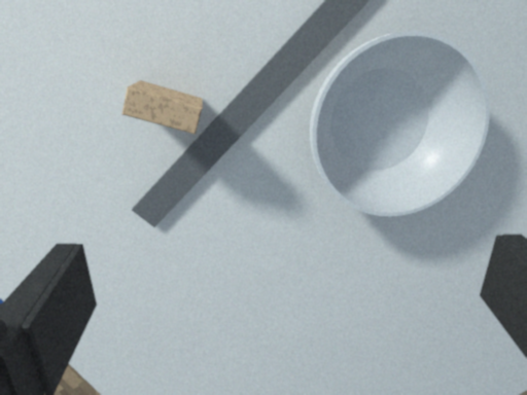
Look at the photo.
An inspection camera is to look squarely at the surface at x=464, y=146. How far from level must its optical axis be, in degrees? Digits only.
15
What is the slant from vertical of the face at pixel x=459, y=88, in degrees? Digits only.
28
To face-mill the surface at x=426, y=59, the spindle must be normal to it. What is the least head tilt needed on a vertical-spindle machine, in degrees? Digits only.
52
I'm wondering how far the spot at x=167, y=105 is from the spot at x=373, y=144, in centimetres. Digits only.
14.4
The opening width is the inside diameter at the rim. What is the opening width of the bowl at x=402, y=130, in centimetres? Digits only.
10.6
